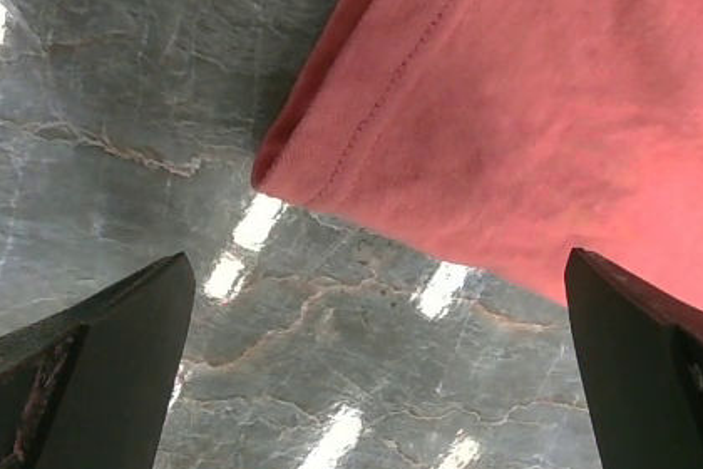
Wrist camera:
- Looking at the gripper, is the cloth located at (618, 34) off to its left or its right?
- right
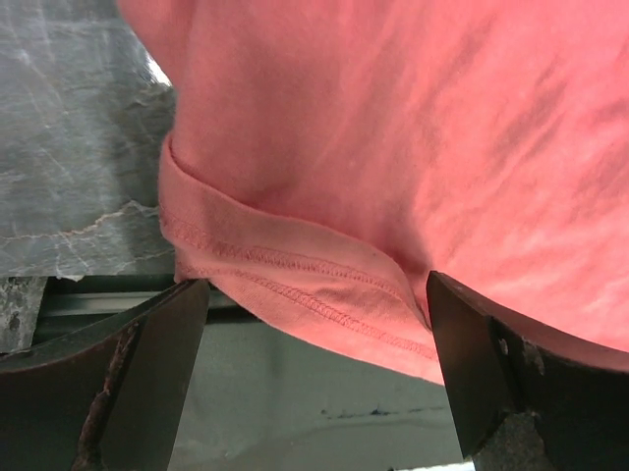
- Looking at the gripper, is the pink cloth located at (359, 146) off to its left or its right?
- right
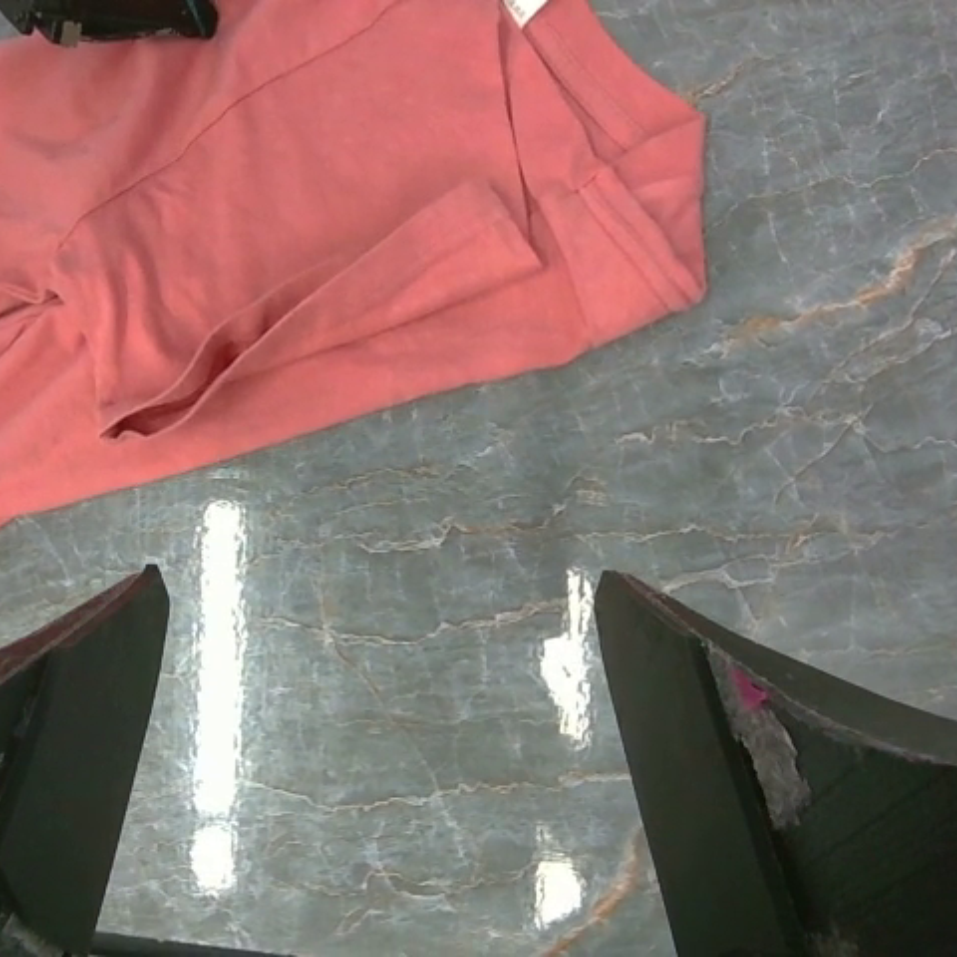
- Looking at the gripper, is the cloth located at (58, 278) off to its left or its right?
- left
